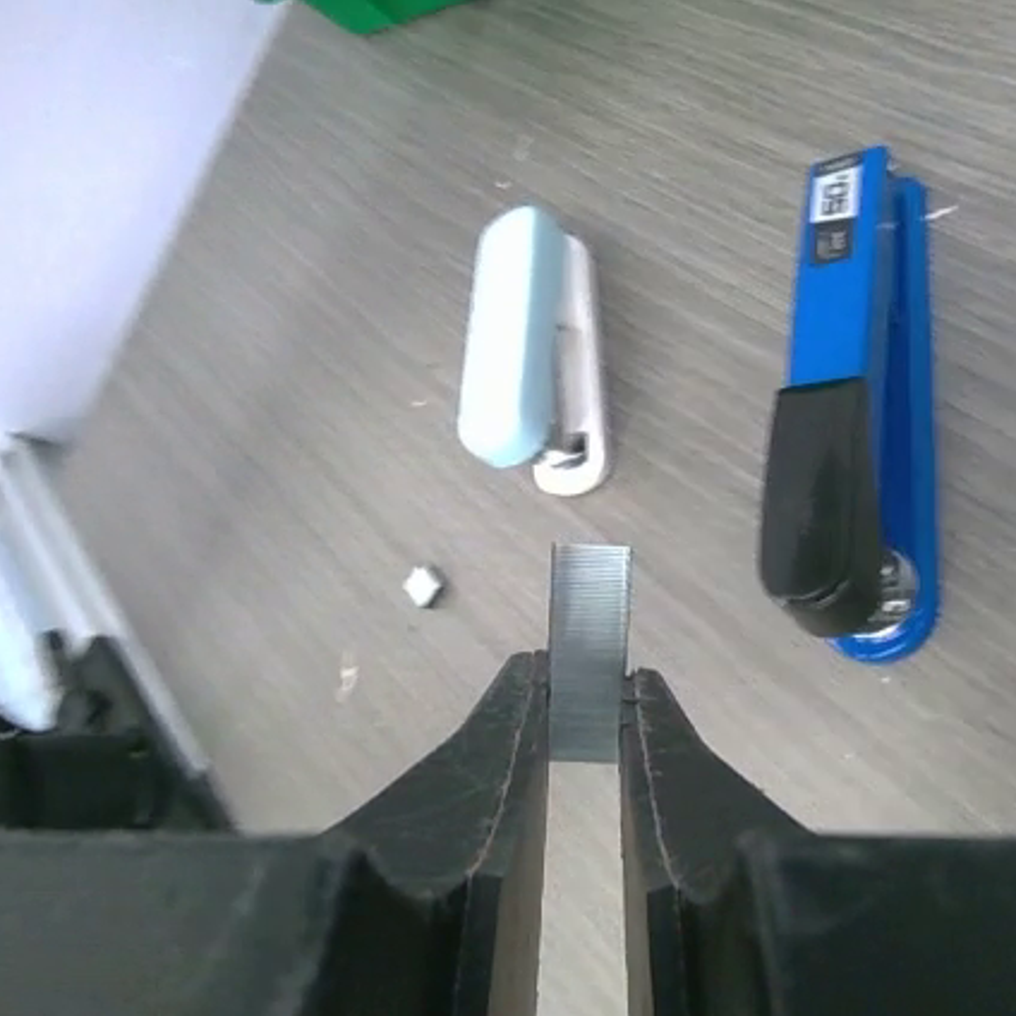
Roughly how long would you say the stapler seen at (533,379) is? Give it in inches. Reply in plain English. The object referred to as the stapler seen at (533,379) is roughly 3.9 in long.
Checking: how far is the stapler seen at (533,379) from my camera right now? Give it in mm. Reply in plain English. The camera is separated from the stapler seen at (533,379) by 319 mm.
